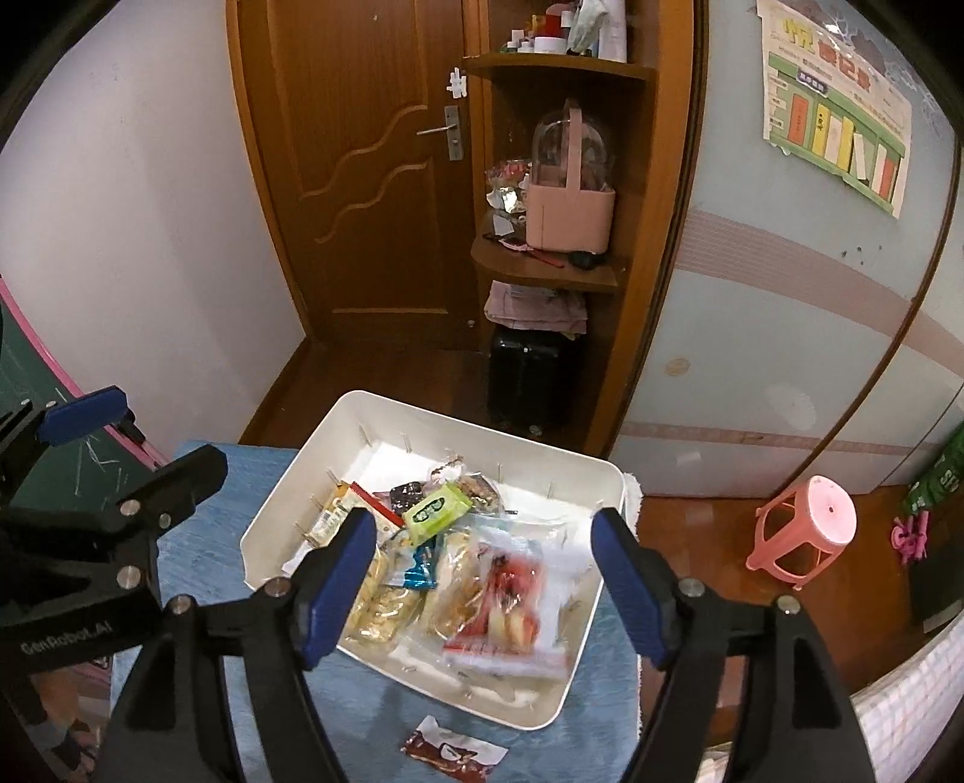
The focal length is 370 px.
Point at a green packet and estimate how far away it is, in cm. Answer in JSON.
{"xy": [435, 511], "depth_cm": 35.3}
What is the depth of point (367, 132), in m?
0.919
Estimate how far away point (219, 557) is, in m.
0.353
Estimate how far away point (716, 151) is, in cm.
36.6
